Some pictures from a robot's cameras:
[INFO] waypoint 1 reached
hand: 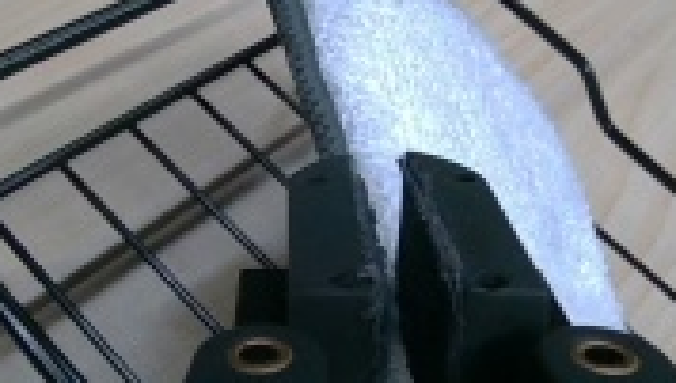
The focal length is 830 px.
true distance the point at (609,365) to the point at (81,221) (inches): 5.9
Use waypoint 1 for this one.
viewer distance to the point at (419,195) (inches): 3.8
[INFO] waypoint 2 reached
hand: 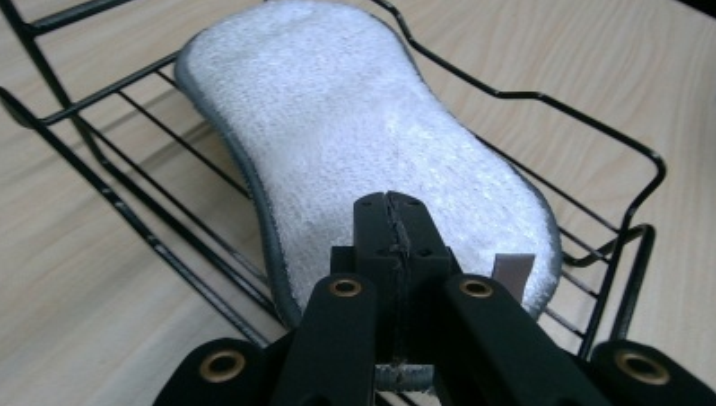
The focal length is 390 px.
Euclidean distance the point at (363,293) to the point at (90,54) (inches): 8.6
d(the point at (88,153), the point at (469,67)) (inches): 8.7
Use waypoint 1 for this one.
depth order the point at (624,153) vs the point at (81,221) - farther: point at (624,153)
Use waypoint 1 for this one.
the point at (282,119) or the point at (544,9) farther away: point at (544,9)
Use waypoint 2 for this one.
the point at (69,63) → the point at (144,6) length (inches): 2.4
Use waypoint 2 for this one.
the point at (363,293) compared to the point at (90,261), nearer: point at (363,293)
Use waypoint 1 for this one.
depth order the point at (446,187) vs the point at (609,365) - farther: point at (446,187)
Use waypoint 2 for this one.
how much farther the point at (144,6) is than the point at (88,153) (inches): 2.4
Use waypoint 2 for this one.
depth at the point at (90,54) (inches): 8.1
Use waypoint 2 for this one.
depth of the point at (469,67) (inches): 10.1
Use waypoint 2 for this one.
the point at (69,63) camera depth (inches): 7.8
